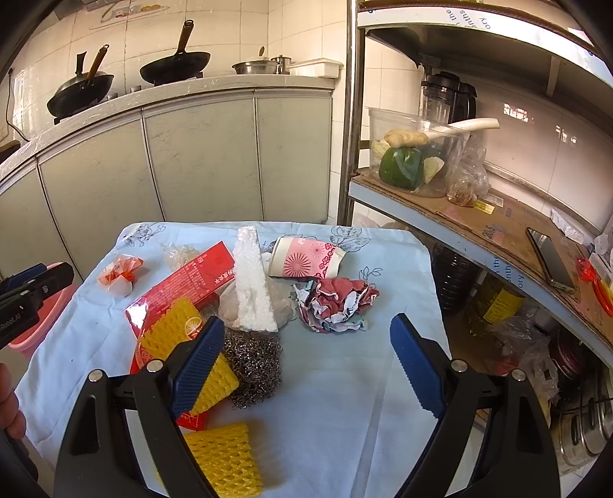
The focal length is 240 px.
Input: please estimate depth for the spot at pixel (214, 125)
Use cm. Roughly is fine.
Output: approx. 66 centimetres
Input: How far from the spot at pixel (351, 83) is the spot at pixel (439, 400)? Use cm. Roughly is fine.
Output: approx. 51 centimetres
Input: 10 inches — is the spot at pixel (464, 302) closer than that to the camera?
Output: no
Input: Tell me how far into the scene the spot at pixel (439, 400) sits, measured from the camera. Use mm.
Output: approx. 57 millimetres
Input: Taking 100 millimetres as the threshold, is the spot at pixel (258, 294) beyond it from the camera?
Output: yes
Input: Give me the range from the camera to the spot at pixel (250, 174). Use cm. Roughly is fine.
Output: approx. 85 centimetres
